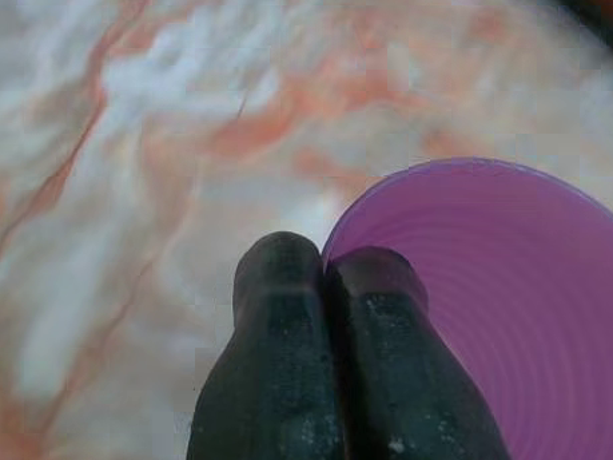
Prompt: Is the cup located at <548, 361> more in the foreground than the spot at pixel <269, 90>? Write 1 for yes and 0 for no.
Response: 1

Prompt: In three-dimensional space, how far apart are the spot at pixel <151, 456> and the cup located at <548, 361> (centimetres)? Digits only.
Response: 12.2

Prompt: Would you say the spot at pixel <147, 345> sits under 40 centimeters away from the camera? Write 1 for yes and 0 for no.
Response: 1

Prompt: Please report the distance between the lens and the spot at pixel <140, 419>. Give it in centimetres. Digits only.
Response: 17.6

